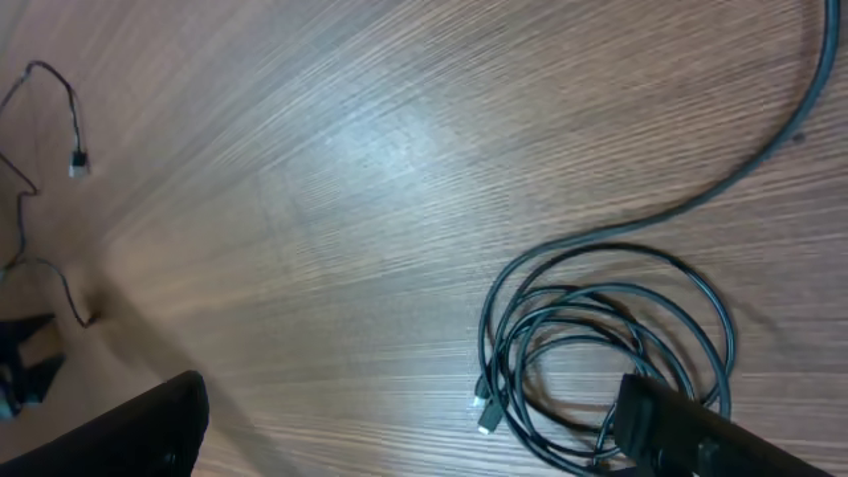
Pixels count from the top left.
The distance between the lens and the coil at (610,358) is 9.3 inches.
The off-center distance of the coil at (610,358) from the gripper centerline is 4.1 inches right.
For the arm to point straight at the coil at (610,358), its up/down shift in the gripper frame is 3.5 inches down.
